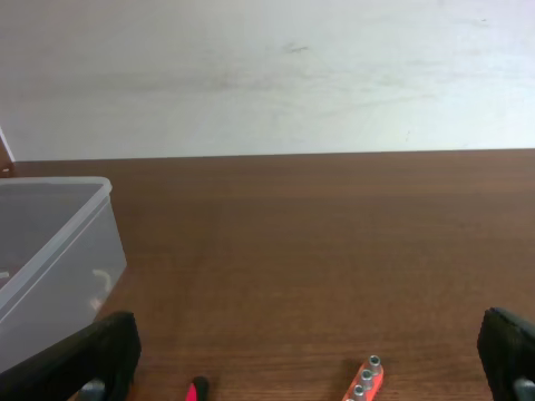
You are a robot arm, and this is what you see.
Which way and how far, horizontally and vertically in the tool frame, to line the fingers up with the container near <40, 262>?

Left: 0.183 metres, down: 0.071 metres.

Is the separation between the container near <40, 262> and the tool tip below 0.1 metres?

No.

